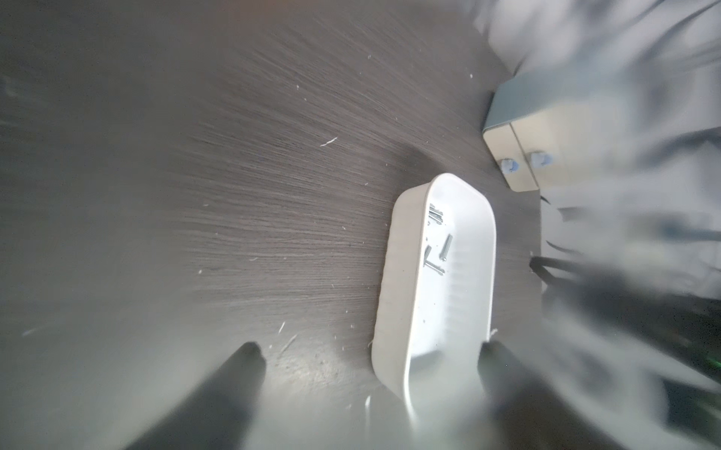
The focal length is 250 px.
Operator: How far is the white storage box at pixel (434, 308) from the end of the gripper fingers? Report lengths in millimetres. Tell me briefly.
Robot: Approximately 285 mm.
